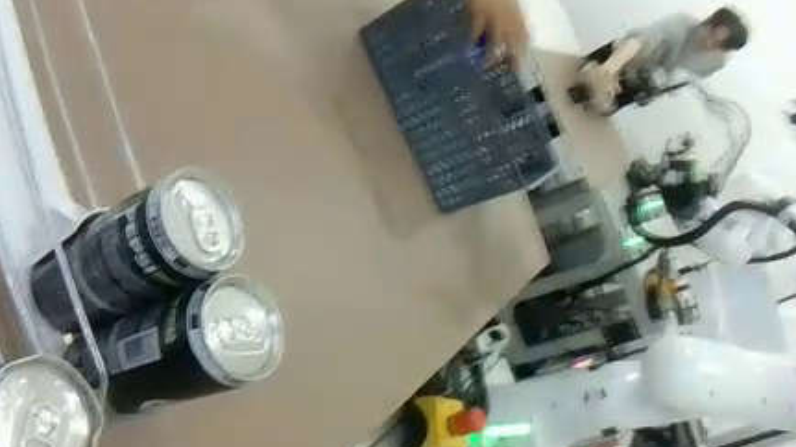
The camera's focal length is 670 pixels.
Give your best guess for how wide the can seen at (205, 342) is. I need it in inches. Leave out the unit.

2.0

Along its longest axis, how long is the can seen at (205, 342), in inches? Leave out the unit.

3.9

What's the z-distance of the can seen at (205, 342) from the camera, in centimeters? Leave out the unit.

30.6

